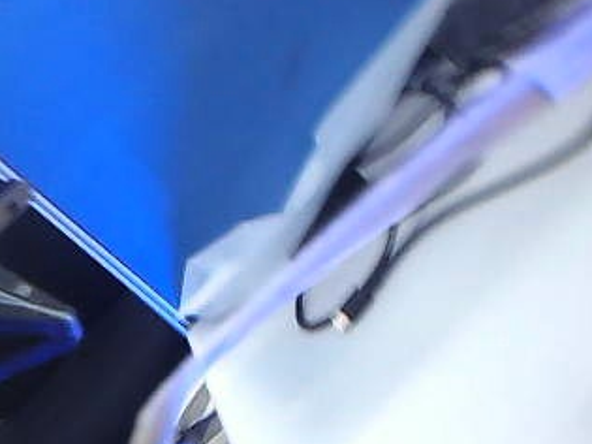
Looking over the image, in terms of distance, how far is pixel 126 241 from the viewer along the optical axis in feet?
1.969

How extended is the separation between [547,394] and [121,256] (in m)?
0.348

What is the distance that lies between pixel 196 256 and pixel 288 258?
69mm

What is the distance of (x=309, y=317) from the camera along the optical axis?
500 millimetres

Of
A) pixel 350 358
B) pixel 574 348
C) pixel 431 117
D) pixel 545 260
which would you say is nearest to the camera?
pixel 574 348

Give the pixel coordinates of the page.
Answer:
(453, 142)

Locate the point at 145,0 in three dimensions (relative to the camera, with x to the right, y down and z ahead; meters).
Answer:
(-0.101, -0.149, 0.563)

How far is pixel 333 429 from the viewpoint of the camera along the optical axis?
413mm

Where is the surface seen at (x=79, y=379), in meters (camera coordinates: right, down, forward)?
(-0.409, 0.297, 1.621)

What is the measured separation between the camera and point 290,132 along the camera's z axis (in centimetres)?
61.3

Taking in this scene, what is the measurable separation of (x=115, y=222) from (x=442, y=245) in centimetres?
24.9

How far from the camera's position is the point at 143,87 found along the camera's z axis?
577 millimetres

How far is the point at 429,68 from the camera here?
563 mm

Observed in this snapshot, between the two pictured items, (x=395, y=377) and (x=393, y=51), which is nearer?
(x=395, y=377)

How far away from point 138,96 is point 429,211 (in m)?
0.221

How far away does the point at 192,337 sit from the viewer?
0.603 meters

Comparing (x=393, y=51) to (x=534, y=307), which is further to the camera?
(x=393, y=51)

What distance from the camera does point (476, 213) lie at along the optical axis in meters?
0.445
